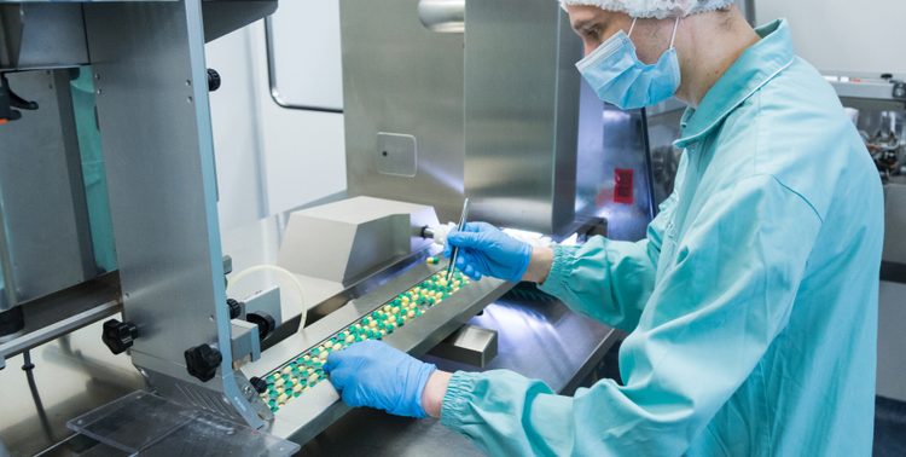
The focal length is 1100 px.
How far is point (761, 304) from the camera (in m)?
1.189
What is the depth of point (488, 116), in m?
1.976
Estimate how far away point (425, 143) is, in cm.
210.4
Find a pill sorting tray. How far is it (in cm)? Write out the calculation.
Location: (360, 319)
Edges: (263, 401), (493, 278)
Apparent size = √((493 - 263)² + (401 - 278)²) = 261 px
Physical size ≈ 37.0 cm
Distance = focal length × physical size / apparent size = 1100 × 37.0 / 261 = 155.9 cm
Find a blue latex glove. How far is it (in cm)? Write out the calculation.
Location: (379, 377)
Edges: (325, 363), (423, 391)
Apparent size = √((423 - 325)² + (391 - 363)²) = 102 px
Physical size ≈ 12.6 cm
Distance = focal length × physical size / apparent size = 1100 × 12.6 / 102 = 135.9 cm
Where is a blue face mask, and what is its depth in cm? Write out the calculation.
Location: (631, 73)
Edges: (576, 67), (679, 79)
Apparent size = √((679 - 576)² + (79 - 67)²) = 104 px
Physical size ≈ 13.1 cm
Distance = focal length × physical size / apparent size = 1100 × 13.1 / 104 = 138.6 cm
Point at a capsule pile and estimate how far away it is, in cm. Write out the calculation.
Location: (358, 331)
Edges: (261, 397), (462, 273)
Apparent size = √((462 - 261)² + (397 - 273)²) = 236 px
Physical size ≈ 33.2 cm
Distance = focal length × physical size / apparent size = 1100 × 33.2 / 236 = 154.7 cm
